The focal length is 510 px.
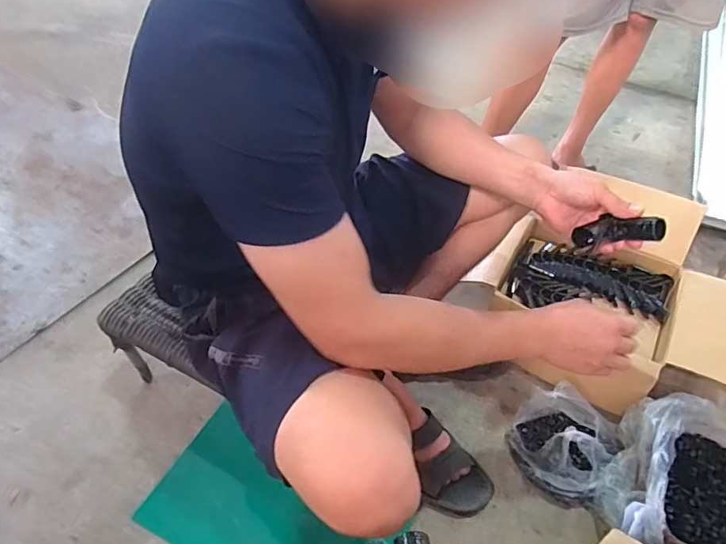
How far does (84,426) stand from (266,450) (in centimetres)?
56.0

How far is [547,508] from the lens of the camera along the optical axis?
81.4cm

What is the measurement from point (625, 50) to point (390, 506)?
122.0cm

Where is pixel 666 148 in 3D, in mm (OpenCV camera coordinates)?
(924, -377, 1540)

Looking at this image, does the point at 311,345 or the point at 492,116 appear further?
the point at 492,116

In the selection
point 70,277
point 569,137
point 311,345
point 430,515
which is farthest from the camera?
point 569,137

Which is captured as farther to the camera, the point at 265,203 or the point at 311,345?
the point at 311,345

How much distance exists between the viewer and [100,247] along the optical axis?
4.051 ft

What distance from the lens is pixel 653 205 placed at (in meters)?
1.071

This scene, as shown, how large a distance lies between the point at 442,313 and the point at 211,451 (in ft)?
1.809

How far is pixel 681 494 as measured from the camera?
774 millimetres

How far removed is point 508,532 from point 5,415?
90.0 centimetres

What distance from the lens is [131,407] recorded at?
942 millimetres

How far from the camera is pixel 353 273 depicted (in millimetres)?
509

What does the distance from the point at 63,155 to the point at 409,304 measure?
142.3 cm

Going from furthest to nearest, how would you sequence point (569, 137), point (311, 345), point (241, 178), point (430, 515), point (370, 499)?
1. point (569, 137)
2. point (430, 515)
3. point (311, 345)
4. point (241, 178)
5. point (370, 499)

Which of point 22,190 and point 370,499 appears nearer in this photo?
point 370,499

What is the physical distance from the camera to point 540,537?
0.785 meters

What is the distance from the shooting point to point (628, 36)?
1.181m

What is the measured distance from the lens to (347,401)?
48.4 cm

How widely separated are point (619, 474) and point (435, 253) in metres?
0.461

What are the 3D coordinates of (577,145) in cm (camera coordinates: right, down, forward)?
(58.2, -34.4, 137.1)

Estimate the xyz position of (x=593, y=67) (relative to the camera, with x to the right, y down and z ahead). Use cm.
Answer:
(57.7, -51.2, 126.7)
